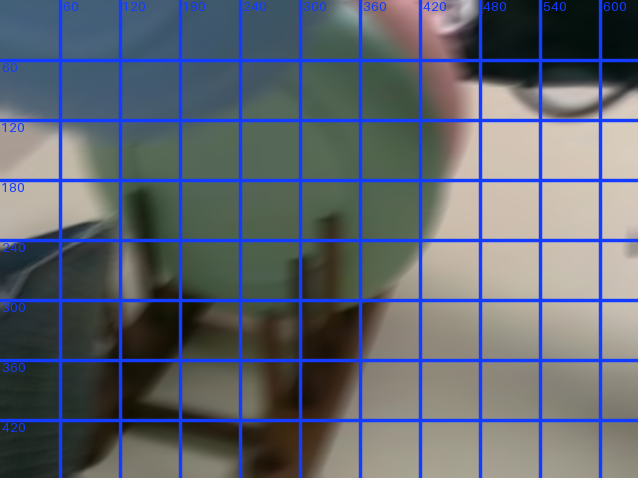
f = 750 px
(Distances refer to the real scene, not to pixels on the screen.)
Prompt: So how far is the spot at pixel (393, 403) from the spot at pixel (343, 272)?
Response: 69 mm.

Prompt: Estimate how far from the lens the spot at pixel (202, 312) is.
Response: 428 mm.

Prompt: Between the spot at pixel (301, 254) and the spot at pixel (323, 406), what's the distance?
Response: 71 mm.

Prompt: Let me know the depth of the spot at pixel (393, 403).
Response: 371 mm.

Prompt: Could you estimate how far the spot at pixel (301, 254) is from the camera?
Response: 363 mm.

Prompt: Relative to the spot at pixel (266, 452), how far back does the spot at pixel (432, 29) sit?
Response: 57 mm.

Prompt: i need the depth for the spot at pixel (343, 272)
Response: 362 mm.

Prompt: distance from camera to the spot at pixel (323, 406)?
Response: 348 mm.

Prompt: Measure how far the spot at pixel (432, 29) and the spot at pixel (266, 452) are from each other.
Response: 219 mm.

